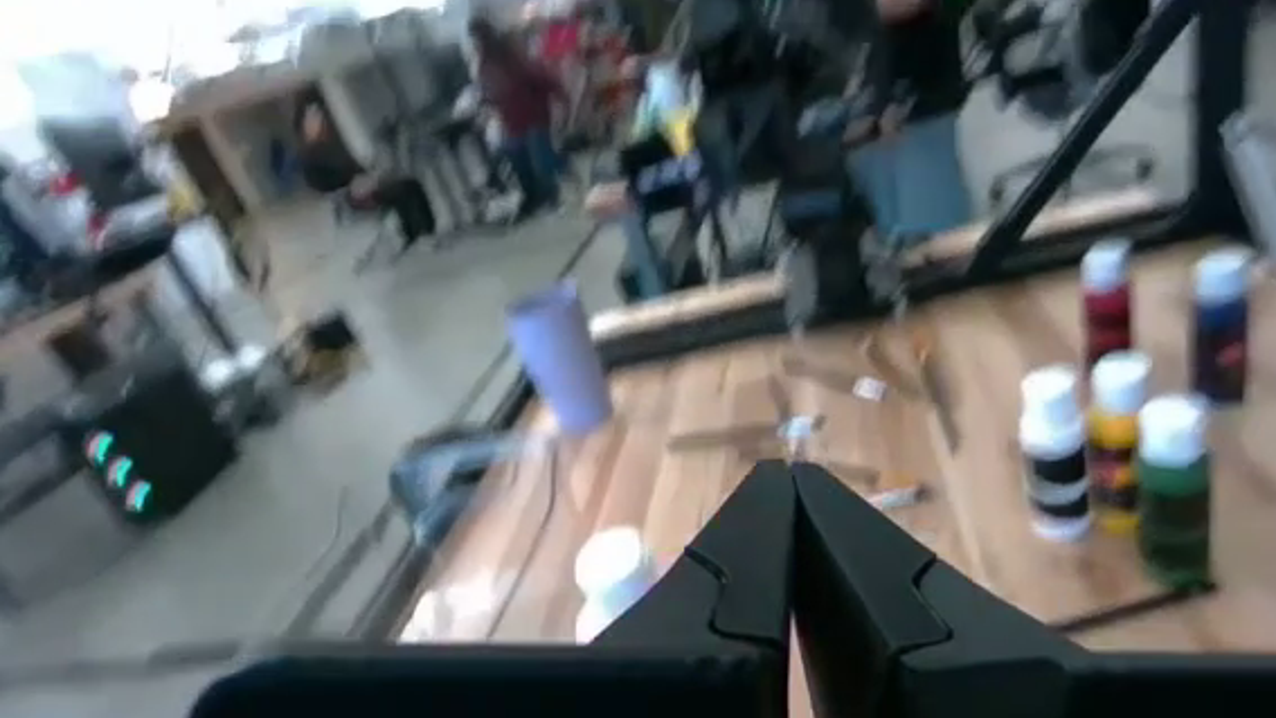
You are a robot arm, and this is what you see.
From the image, the width of the paint bottle at (x=1052, y=419) is estimated at 30mm.
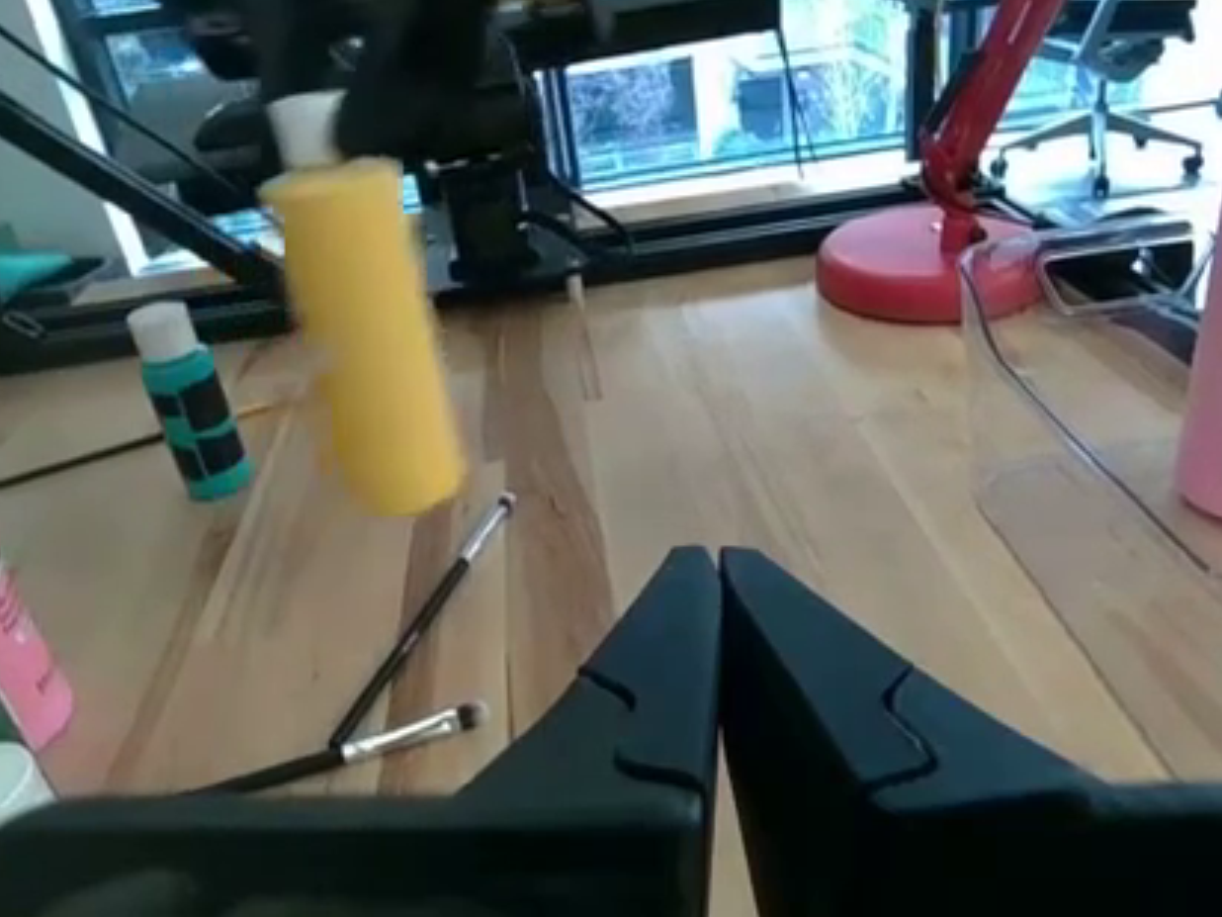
From the image, the width of the yellow bottle at (x=357, y=268) is estimated at 43mm.
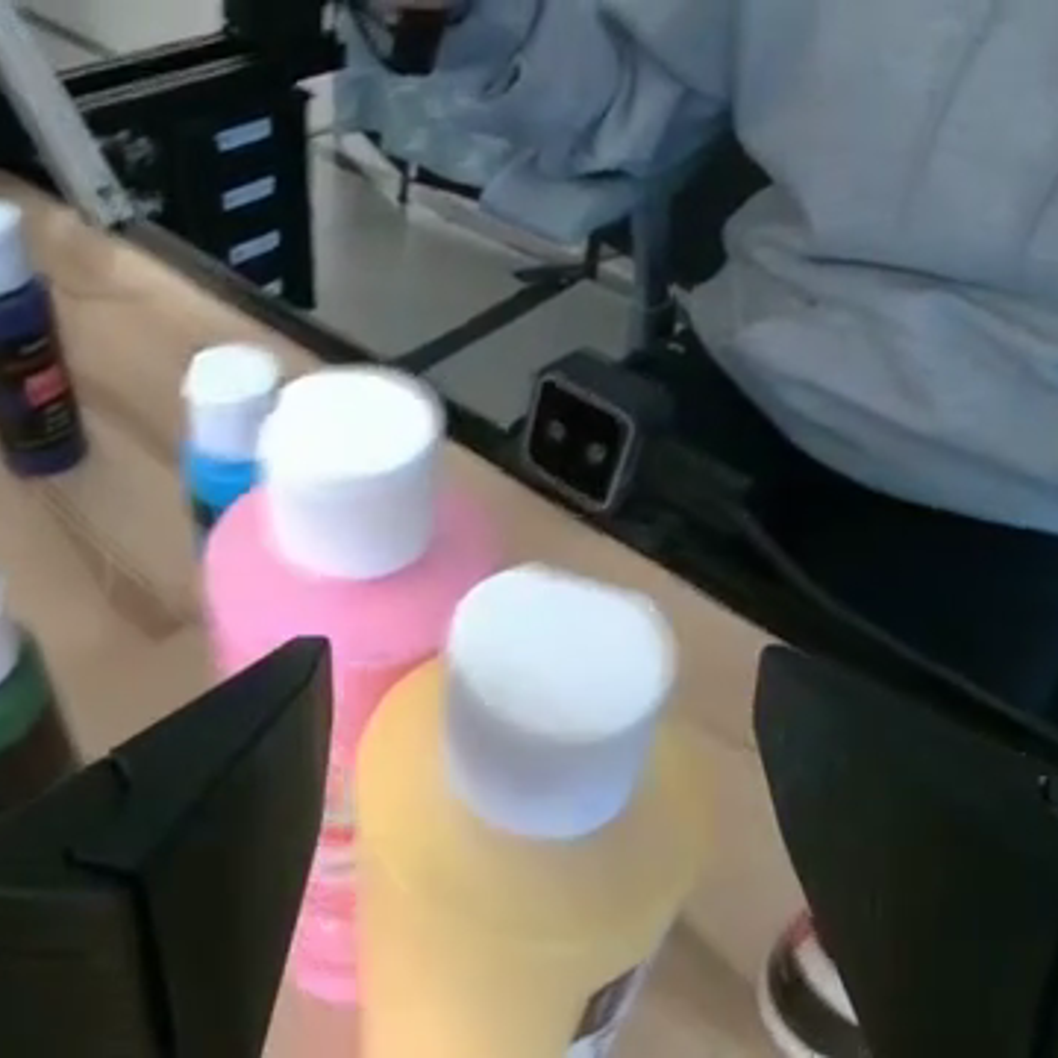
From the image, the width of the white cap at (x=562, y=650) is estimated at 25mm.
